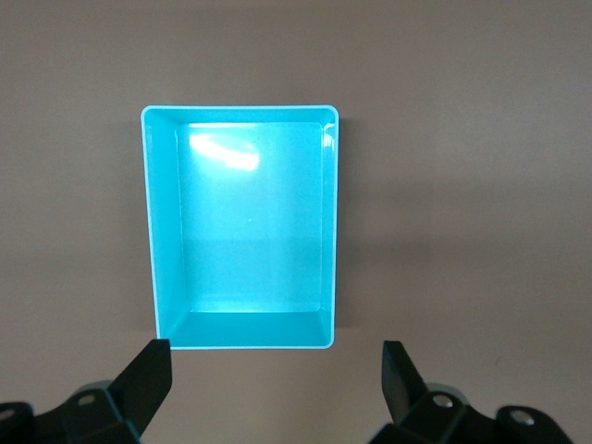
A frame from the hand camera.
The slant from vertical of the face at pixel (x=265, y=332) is 3 degrees.
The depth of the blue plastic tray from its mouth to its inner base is 9.8 cm.
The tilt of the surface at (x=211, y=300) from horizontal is 1 degree.
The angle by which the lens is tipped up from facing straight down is 10 degrees.
